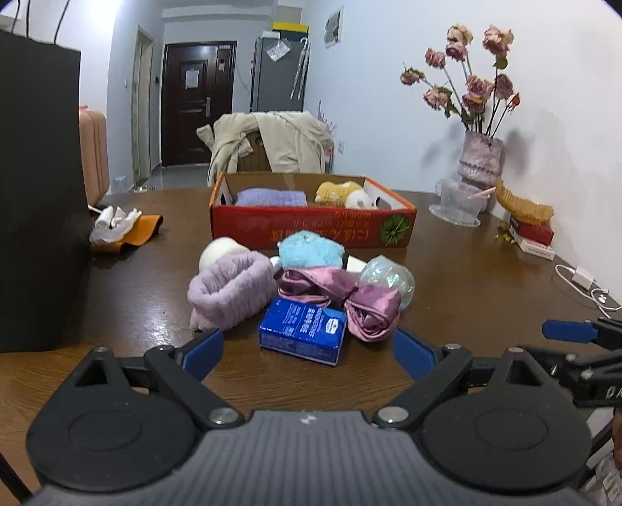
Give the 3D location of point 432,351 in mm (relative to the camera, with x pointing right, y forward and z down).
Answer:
(47, 102, 36)

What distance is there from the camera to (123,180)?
246.9 cm

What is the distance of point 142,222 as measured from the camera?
1.426ft

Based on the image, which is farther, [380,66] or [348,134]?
[348,134]

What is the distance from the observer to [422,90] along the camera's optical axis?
104.2 centimetres

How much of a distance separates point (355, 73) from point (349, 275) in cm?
182.7

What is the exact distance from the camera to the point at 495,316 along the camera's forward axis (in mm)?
327

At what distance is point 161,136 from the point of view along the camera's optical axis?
154.33 inches

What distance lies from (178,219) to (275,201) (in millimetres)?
191

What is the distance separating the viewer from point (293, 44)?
7.977ft

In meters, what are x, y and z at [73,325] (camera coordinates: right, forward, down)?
(-0.265, 0.238, 0.074)

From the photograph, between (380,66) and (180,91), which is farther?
(180,91)

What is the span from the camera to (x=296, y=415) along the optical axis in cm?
5.9

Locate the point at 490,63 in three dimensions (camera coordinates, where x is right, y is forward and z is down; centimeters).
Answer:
(59.9, 65.5, -64.9)

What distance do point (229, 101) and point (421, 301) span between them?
4650 mm

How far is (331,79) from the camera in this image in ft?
6.694

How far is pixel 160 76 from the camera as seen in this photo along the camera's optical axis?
3.400 m

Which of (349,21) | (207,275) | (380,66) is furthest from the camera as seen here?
(349,21)

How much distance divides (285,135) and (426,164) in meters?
0.612

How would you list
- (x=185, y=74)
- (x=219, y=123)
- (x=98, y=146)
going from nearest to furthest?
(x=98, y=146)
(x=219, y=123)
(x=185, y=74)

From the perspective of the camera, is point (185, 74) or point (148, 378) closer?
point (148, 378)

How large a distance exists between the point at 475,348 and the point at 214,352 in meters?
0.280

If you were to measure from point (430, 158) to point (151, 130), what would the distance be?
397.7 centimetres
